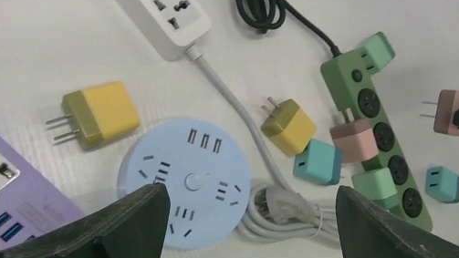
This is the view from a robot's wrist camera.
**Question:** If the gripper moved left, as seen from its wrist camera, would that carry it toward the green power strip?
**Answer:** no

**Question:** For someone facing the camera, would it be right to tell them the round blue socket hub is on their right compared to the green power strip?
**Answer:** yes

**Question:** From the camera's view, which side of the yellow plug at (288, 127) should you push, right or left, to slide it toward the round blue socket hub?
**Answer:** right

